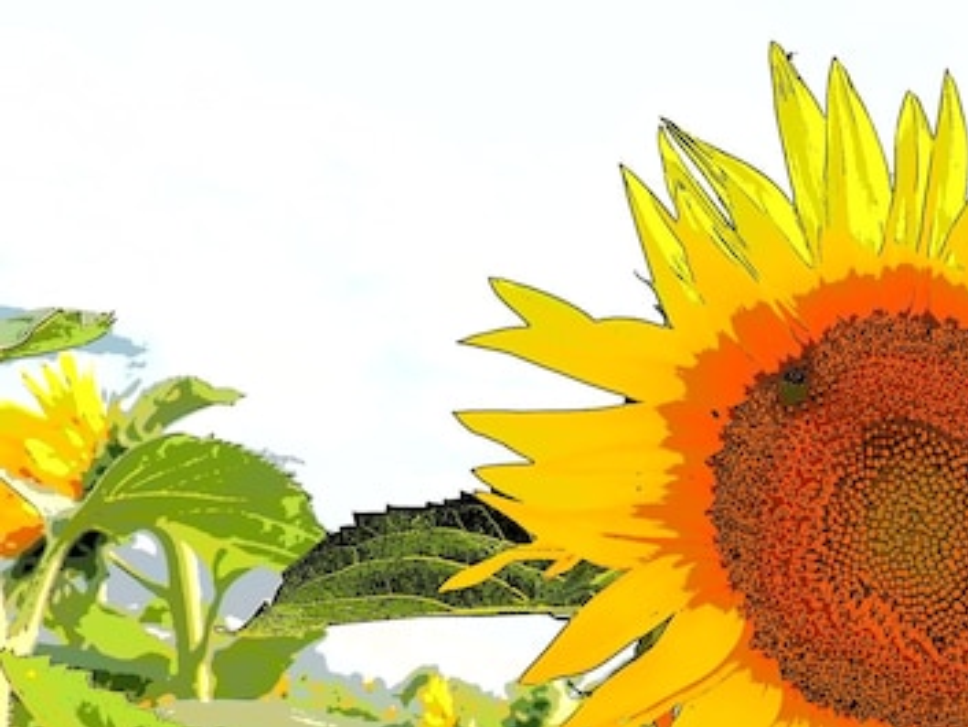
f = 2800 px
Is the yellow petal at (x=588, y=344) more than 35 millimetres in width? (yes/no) no
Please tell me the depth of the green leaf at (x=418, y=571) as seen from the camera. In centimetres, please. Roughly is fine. 79 centimetres
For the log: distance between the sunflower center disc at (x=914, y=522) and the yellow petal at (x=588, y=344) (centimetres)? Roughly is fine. 11 centimetres
